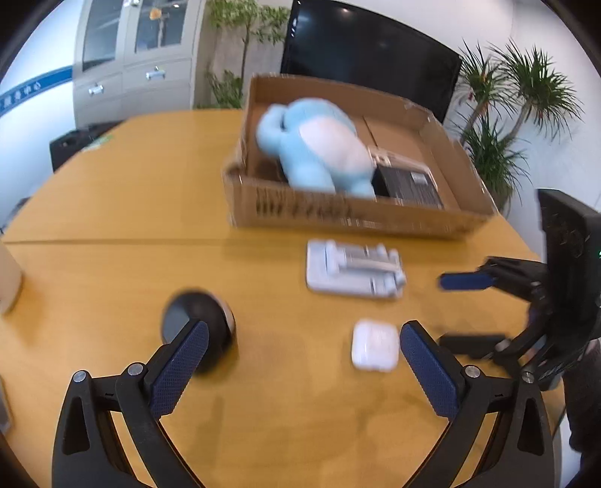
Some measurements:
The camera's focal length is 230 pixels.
- Point x=367, y=82: how much farther than the flat white package near x=353, y=270? Answer in cm. Answer in JSON.
- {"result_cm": 76.4}
- Tell me how far into the scene the cardboard box near x=337, y=213 sits, measured from the camera. Answer in cm. Answer in JSON.
- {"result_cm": 25.7}
- closer one? the blue plush near x=316, y=146 / the black box near x=409, y=182
Answer in JSON.
- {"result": "blue plush"}
- depth check: the white earbud case near x=375, y=348 vs point x=291, y=67, which is farther
Answer in JSON.
- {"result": "point x=291, y=67"}
- How far from the camera would you say point x=319, y=447 is? Answer in cm. Answer in JSON.
- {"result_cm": 12.6}
- From the viewpoint of this shot, is point x=152, y=316 under 40 centimeters away? Answer in JSON.
- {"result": true}
- Which has the lower depth value, point x=274, y=297 or point x=234, y=395? Answer in JSON.
- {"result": "point x=234, y=395"}
- What's the camera's distance to point x=213, y=357? Answer in cm. Answer in JSON.
- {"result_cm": 13.5}
